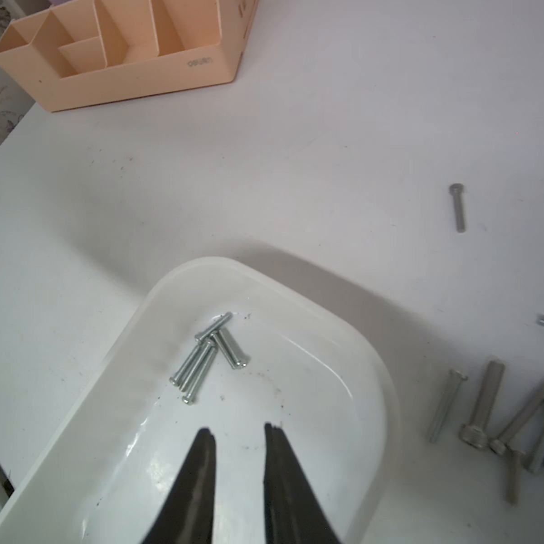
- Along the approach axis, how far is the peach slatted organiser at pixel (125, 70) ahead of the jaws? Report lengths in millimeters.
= 382
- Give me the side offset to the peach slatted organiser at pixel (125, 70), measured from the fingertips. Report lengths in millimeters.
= 135 left
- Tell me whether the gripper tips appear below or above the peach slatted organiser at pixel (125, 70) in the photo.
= below
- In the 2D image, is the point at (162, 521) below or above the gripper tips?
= below
